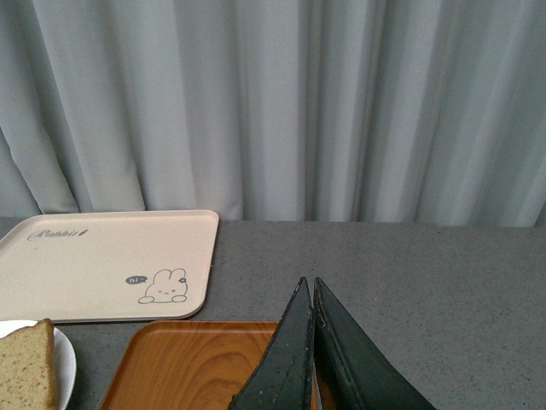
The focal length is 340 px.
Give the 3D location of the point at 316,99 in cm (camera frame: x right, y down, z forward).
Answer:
(7.3, -18.8, 58.1)

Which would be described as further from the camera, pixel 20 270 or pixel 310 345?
pixel 20 270

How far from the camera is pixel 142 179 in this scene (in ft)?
2.135

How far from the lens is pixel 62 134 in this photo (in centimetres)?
59.4

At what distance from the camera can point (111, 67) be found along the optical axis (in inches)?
20.94

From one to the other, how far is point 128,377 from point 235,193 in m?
0.364

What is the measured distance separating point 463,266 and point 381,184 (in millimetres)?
198

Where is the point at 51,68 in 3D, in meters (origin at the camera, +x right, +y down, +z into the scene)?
(-0.354, -0.224, 0.537)

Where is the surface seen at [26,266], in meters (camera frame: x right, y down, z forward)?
(-0.405, 0.095, 0.553)

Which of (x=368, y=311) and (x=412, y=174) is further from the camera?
(x=412, y=174)

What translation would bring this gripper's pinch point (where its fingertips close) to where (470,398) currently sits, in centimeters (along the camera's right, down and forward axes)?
(20.3, 18.0, 25.9)

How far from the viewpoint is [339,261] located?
56.1cm

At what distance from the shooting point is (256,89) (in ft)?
1.832

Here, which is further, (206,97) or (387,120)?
(387,120)

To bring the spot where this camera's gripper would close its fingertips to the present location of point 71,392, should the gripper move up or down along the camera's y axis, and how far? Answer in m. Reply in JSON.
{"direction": "down", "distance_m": 0.160}

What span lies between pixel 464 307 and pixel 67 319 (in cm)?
53.8

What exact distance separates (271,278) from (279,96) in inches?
11.52

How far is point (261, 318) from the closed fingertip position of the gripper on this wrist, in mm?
379

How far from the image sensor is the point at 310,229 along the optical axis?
0.650 m

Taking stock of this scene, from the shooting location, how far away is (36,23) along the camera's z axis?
50.7 cm

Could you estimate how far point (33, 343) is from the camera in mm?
351

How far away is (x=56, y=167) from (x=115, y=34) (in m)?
0.270

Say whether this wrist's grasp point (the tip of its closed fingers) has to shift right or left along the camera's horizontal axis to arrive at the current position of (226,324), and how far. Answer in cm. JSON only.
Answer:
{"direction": "left", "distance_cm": 6.8}

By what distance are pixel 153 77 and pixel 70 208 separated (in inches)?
12.89

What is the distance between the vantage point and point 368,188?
664mm

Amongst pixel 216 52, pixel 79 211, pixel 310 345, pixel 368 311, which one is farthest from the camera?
pixel 79 211

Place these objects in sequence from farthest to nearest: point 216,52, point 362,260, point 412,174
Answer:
point 412,174
point 362,260
point 216,52
